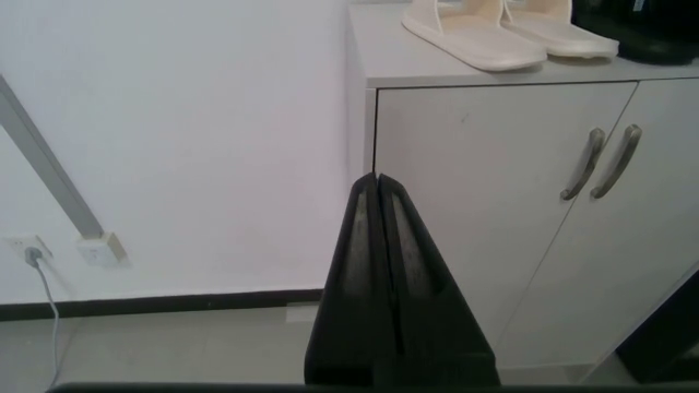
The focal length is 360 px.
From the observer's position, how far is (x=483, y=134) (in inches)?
12.01

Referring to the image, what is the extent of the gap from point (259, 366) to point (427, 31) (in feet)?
2.201

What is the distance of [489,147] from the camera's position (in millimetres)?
314

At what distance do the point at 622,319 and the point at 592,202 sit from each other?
27.2 centimetres

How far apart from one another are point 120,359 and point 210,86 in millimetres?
589

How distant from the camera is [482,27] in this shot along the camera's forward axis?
0.300 meters

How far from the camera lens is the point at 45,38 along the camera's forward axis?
44.6 centimetres

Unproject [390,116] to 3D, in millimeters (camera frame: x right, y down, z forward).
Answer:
(34, -67, 283)

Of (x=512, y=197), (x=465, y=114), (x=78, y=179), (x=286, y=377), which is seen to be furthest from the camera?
(x=286, y=377)

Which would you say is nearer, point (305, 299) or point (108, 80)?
point (108, 80)

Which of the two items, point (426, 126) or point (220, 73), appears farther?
point (220, 73)

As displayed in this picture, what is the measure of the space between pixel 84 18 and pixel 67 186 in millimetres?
268

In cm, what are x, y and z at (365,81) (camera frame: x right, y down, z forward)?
(1.3, -9.0, 27.0)

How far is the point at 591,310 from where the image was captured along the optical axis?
1.638ft

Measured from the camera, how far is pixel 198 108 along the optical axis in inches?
20.16

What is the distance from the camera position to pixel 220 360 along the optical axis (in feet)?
2.354

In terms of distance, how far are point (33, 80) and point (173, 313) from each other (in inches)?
20.15

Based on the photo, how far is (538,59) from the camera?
0.863 feet

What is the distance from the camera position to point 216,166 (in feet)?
1.870

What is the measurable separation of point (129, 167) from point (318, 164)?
29.6 centimetres

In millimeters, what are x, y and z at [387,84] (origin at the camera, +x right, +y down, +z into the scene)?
(29, -87, 267)

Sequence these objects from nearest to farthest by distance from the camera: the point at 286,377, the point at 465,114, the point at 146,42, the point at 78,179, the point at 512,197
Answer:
the point at 465,114
the point at 512,197
the point at 146,42
the point at 78,179
the point at 286,377

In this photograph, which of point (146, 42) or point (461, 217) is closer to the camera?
point (461, 217)
